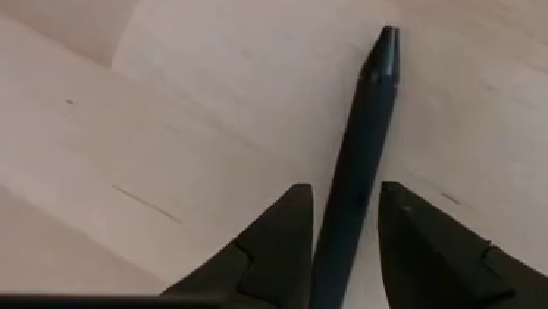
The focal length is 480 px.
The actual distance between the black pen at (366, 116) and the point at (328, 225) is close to 0.03 m.
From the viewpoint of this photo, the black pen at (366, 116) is 0.12 m away.
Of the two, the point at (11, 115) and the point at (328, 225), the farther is the point at (11, 115).
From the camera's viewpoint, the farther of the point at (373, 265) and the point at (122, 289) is the point at (122, 289).
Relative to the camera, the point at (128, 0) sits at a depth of 0.14 m.
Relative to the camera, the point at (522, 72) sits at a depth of 0.11 m.
